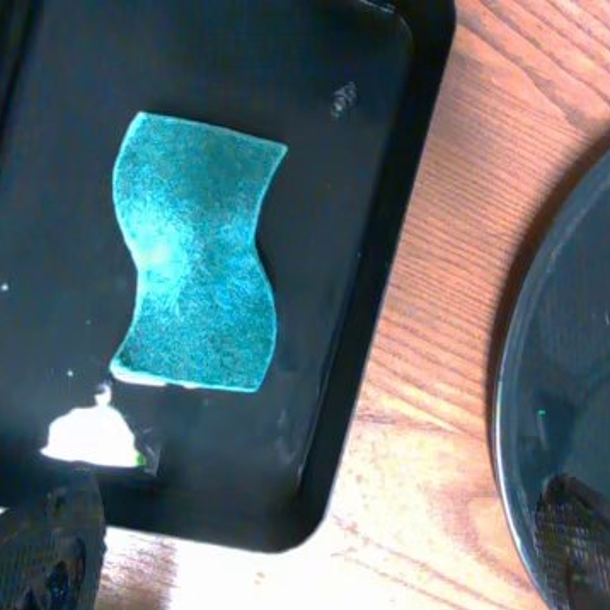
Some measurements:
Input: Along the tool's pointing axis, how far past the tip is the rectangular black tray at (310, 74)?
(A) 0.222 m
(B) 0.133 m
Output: A
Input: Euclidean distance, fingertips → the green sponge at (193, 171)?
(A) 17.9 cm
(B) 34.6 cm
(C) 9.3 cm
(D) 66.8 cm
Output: A
